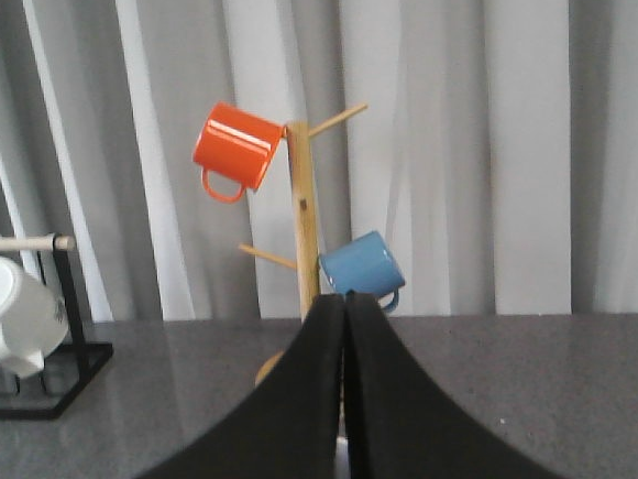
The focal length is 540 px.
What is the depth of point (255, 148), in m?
0.504
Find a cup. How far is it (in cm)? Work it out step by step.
Pixel: (237, 143)
Opposite edges: (198, 139), (266, 170)
Size in pixels = √((266 − 198)² + (170 − 139)²) = 75 px
True size ≈ 6.8 cm
Distance from the camera = focal length × true size / size in pixels = 540 × 6.8 / 75 = 49.0 cm
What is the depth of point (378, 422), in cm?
6.8
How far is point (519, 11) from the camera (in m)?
0.601
